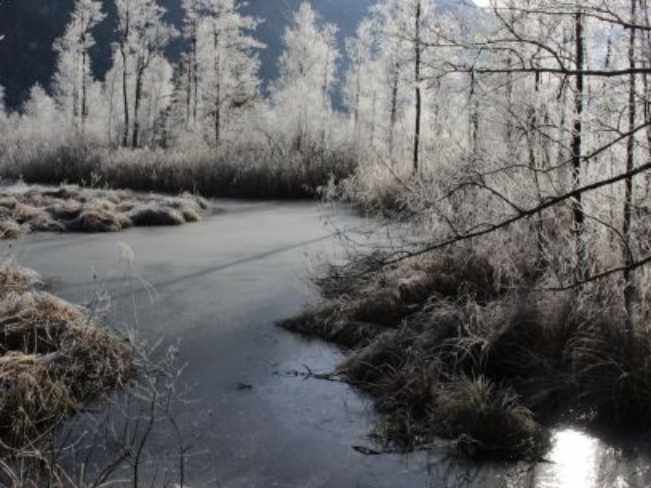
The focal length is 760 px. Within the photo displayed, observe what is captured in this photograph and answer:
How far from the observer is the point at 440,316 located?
5.40m

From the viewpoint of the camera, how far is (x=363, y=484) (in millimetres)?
3437

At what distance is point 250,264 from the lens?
853 cm

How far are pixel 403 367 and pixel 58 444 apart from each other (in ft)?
6.81

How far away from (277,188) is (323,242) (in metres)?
7.70

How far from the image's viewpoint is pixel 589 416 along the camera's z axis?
4299 millimetres

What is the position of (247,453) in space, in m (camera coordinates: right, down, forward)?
(-0.38, 1.02, 3.72)

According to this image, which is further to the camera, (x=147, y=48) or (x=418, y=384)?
(x=147, y=48)

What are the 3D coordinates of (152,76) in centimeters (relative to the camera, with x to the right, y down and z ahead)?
(-927, -901, 4016)

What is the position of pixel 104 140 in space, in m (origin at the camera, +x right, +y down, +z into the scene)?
(-7.74, -3.65, 26.23)

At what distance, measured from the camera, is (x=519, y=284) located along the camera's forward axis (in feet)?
19.7

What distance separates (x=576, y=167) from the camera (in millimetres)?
5523

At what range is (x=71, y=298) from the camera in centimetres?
652

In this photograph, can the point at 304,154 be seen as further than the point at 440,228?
Yes

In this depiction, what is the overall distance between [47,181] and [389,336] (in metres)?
18.2

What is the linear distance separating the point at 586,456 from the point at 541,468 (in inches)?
11.3

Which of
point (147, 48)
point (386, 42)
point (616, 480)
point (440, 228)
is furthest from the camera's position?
point (147, 48)

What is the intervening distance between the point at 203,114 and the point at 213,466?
90.1 ft

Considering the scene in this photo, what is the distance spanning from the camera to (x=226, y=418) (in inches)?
163

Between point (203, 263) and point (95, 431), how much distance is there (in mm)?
4851

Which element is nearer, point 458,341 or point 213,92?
point 458,341

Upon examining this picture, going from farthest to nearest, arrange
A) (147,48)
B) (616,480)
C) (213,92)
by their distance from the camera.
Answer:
(147,48), (213,92), (616,480)

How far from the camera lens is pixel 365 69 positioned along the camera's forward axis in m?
33.8
